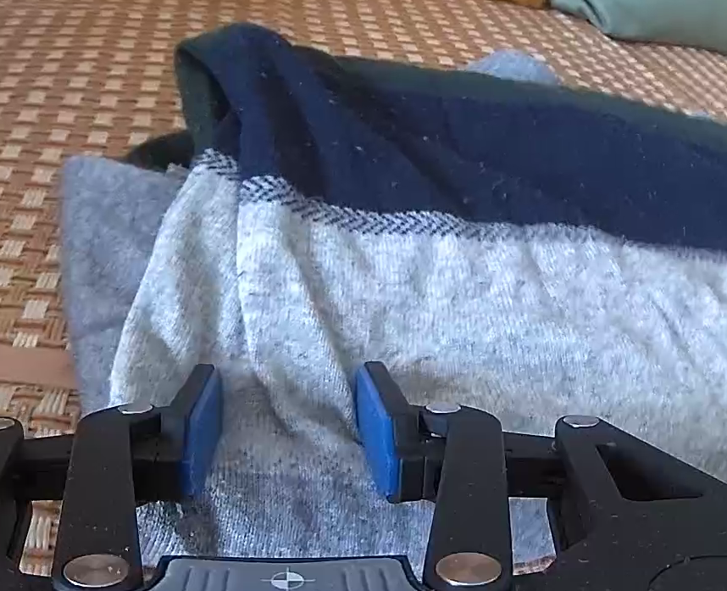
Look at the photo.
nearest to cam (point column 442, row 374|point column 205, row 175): point column 442, row 374
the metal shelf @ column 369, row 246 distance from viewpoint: no metal shelf in this image
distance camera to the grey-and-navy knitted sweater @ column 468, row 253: 200 millimetres
